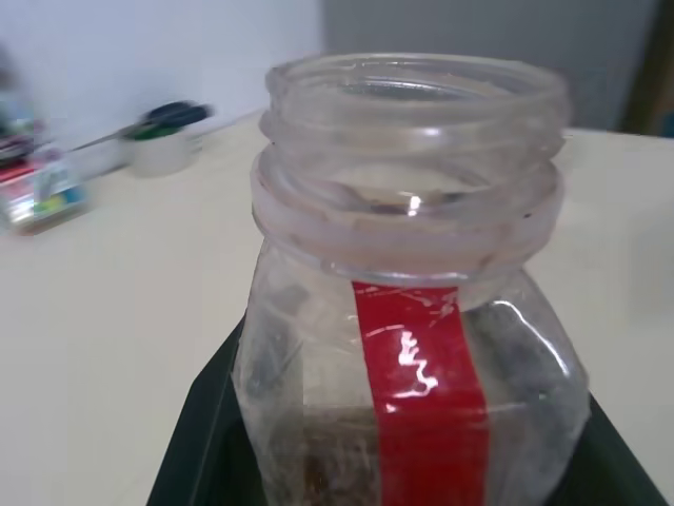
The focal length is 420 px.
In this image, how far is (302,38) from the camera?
817 mm

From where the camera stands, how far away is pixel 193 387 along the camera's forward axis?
0.071 m

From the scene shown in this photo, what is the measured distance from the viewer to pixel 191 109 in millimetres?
564

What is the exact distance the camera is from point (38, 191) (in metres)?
0.407

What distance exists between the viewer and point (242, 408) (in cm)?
6.5

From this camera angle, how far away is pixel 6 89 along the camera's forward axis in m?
0.412

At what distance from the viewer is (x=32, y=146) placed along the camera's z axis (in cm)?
41.1
